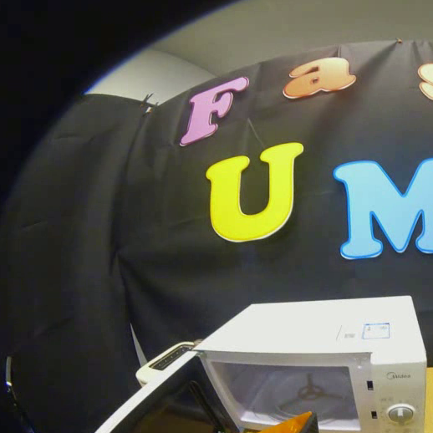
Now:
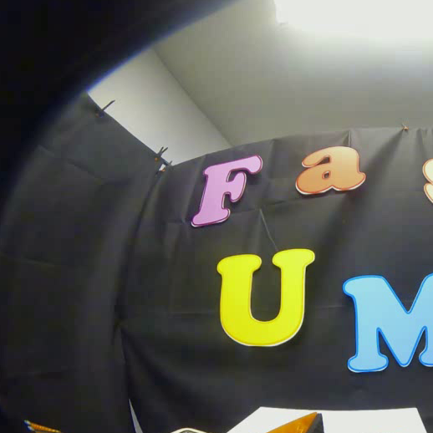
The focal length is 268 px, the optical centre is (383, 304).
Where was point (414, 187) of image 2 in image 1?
[408, 86]
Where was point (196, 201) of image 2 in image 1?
[184, 124]
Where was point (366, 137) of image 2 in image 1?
[357, 50]
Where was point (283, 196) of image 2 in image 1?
[270, 103]
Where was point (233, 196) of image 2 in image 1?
[220, 113]
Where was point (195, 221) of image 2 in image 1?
[183, 141]
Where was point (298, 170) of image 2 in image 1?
[286, 81]
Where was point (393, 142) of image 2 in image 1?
[386, 52]
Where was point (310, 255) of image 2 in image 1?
[299, 147]
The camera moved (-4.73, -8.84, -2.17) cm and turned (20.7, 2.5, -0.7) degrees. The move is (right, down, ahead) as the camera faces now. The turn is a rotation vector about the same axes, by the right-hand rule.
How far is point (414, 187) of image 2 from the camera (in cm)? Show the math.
In image 1: (408, 86)
Lens distortion: too large to triangulate
Depth by eye ≈ 81.3 cm
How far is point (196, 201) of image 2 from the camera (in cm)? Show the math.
In image 1: (184, 124)
Lens distortion: too large to triangulate
Depth by eye ≈ 69.8 cm
